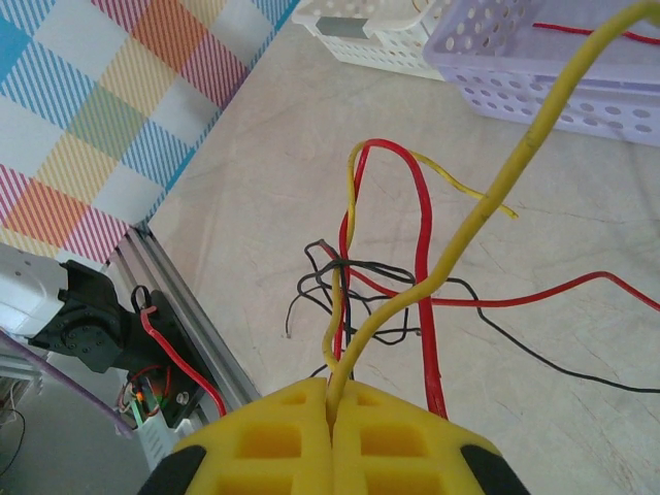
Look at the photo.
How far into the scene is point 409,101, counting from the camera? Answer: 40.7 centimetres.
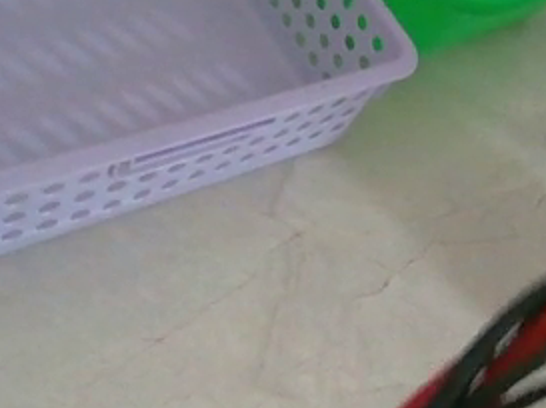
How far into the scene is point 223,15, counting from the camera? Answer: 47.9 centimetres.
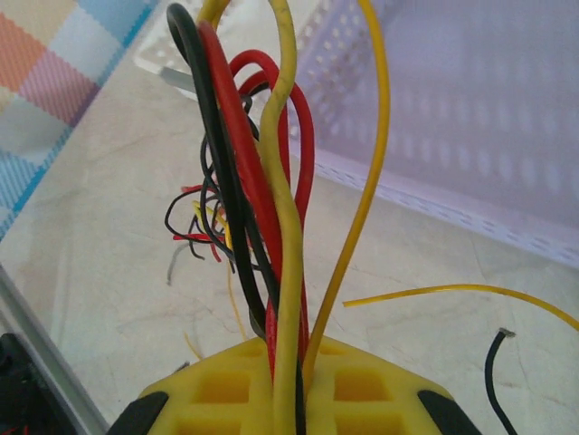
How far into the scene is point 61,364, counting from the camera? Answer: 40.8 centimetres.
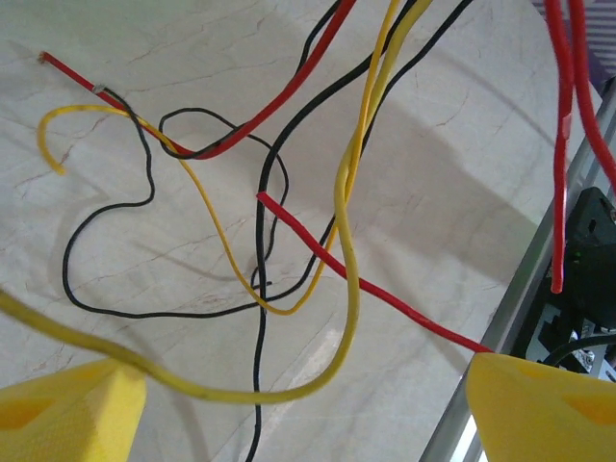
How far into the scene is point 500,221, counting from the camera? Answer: 28.2 centimetres.
